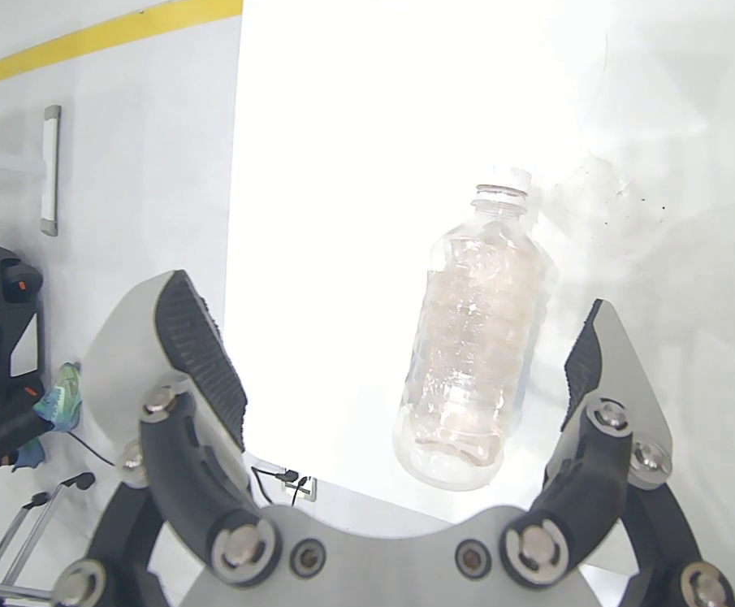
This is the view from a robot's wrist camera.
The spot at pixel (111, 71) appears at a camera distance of 128.6cm.
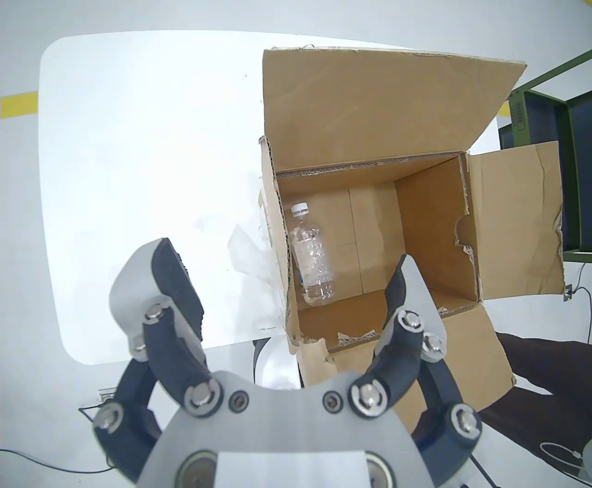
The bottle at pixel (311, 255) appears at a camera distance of 38.9cm.
